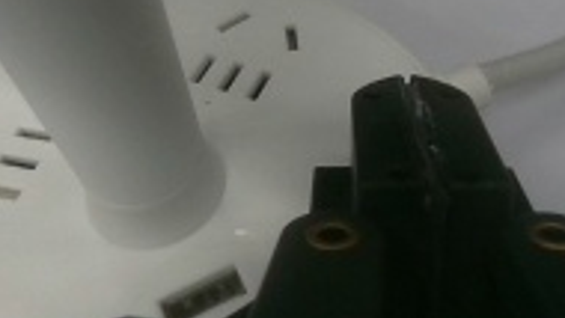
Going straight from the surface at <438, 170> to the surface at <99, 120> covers 4.5 cm.
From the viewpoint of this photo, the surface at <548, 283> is 6.2 cm away.
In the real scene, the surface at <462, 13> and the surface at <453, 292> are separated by 12.4 cm, point to point.
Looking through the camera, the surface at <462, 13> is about 17.8 cm away.
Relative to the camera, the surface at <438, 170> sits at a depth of 7.4 cm.
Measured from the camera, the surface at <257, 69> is 13.2 cm away.
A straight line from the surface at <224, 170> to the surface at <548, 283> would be 6.7 cm long.
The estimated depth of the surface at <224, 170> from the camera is 11.7 cm.
